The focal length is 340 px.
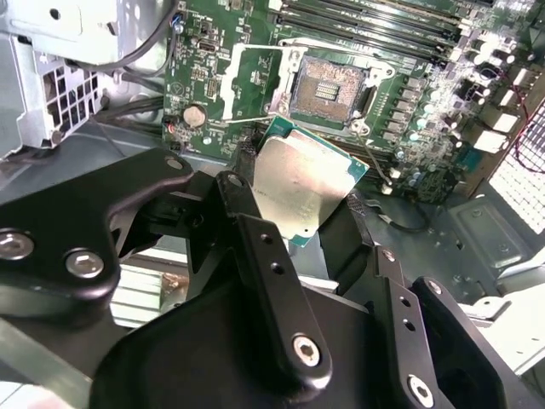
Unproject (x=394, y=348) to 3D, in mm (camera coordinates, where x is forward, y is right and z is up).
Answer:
(76, 28, -33)

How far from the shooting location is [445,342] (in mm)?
101

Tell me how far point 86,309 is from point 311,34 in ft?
0.893

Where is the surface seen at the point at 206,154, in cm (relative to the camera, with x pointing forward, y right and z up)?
(34.3, -6.6, 4.8)

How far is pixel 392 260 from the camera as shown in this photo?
12.1 centimetres

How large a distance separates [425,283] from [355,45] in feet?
0.748

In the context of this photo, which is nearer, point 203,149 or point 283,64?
point 283,64

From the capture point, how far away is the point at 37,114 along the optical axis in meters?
0.238

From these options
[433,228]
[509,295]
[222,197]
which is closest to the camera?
[222,197]

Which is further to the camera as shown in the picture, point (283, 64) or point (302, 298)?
point (283, 64)

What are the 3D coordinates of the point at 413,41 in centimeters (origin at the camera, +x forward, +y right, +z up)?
(27.4, 11.7, 13.2)

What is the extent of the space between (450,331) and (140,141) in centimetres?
31.5

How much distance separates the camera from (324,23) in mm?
269

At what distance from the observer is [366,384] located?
0.072 metres

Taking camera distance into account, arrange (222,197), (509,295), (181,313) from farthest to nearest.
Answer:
(509,295)
(222,197)
(181,313)

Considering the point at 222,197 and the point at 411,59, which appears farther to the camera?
the point at 411,59

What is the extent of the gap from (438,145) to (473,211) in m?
0.073

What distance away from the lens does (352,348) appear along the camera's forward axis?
0.260 ft

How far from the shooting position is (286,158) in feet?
0.473

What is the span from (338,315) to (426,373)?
0.076 feet

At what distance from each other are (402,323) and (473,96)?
288mm

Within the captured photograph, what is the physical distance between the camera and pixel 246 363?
0.212ft

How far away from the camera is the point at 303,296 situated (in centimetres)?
7.6
